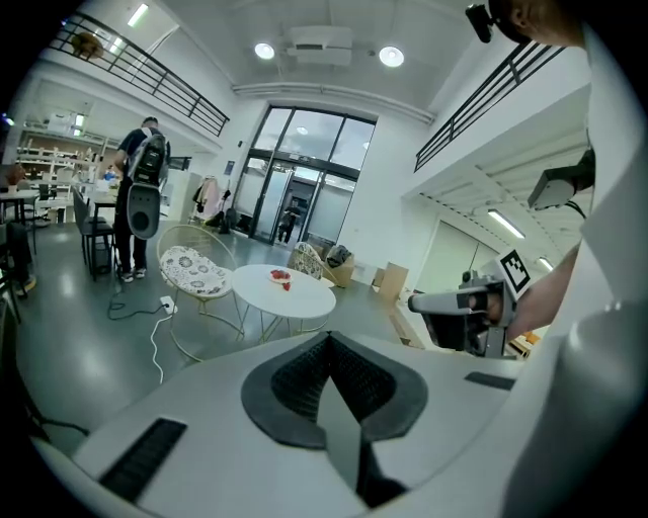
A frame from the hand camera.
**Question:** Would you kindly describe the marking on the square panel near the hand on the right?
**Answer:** It is a black-and-white square marker, with a black shape on a white background.

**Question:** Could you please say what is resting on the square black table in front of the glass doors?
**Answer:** The table in front of the glass doors is actually round and white, and there are some small red objects on it.

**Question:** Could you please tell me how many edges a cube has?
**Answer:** Twelve edges.

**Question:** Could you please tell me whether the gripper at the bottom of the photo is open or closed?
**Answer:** It looks open.

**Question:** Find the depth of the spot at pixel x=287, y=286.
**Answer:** 2.1 feet

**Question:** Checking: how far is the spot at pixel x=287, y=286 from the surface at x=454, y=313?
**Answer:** 2.0 feet

